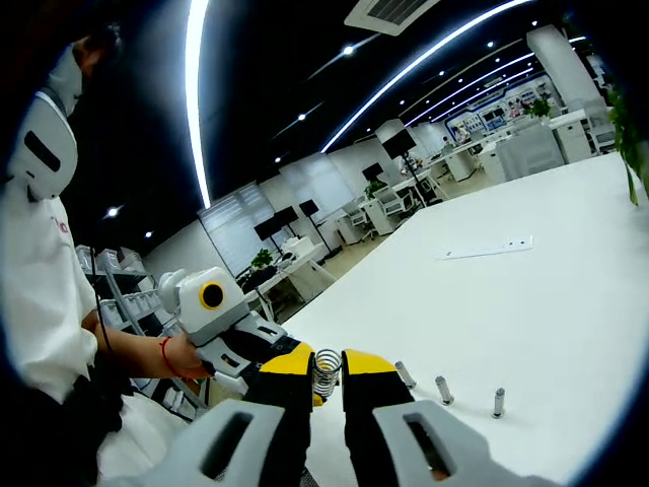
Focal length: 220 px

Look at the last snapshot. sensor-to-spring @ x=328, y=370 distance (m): 0.1
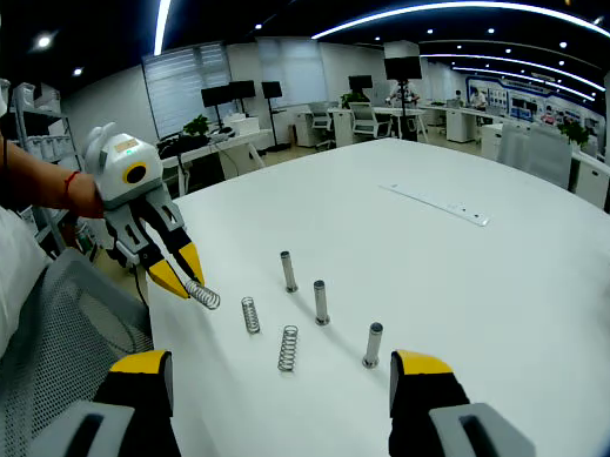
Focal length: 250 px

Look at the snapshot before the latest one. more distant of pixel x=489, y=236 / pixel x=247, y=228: pixel x=247, y=228
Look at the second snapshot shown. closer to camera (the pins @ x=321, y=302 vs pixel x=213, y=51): pins @ x=321, y=302
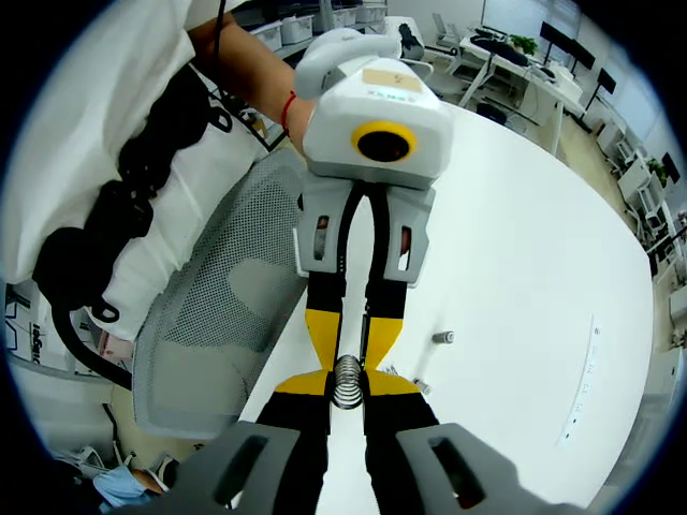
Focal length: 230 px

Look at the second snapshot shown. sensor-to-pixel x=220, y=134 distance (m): 2.1
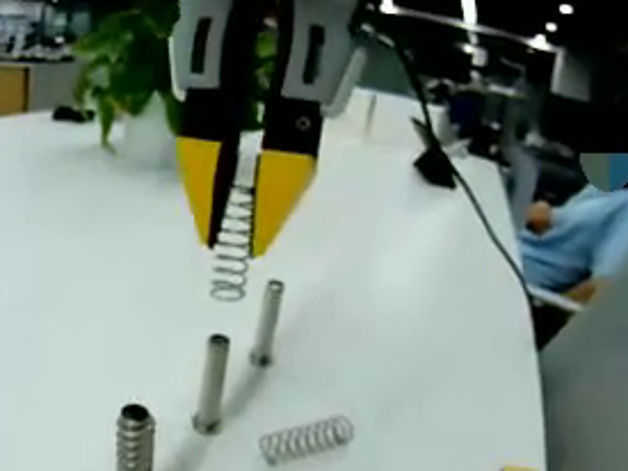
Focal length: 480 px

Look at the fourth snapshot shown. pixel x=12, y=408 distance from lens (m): 0.2
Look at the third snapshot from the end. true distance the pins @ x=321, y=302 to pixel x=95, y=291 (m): 0.3
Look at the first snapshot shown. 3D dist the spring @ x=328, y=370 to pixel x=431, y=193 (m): 4.5
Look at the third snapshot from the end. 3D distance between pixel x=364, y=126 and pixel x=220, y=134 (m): 2.3
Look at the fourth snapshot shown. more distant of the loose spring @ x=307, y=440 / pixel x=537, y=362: pixel x=537, y=362
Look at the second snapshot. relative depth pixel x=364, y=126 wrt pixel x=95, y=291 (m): 3.3
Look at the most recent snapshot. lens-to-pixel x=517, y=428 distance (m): 0.3
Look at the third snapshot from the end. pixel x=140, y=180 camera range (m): 0.2
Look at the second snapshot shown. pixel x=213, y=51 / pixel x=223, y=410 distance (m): 5.3
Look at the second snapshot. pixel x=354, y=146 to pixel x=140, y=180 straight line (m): 1.0
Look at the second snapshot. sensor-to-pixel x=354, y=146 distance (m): 1.1
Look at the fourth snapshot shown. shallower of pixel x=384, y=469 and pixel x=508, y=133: pixel x=384, y=469
